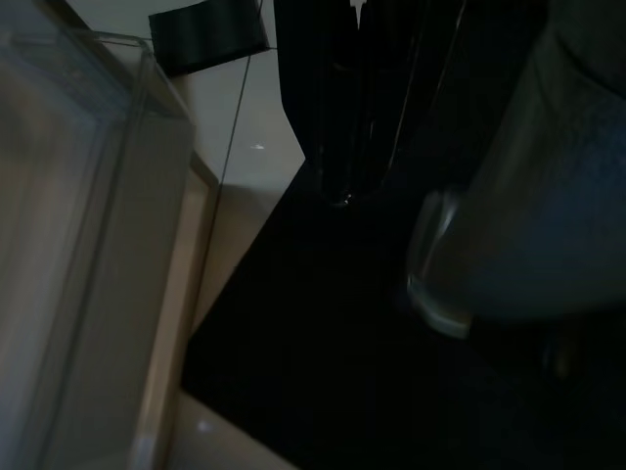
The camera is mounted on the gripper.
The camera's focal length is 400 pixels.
From where the picture was taken, the spot at pixel (216, 193) is about 0.75 m away.
In this image, the depth of the spot at pixel (342, 70) is roughly 0.07 m.
distance from the spot at pixel (342, 70) to the spot at pixel (216, 193) is roughly 0.71 m
The nearer to the camera, of the spot at pixel (212, 55) and the spot at pixel (407, 69), is the spot at pixel (407, 69).
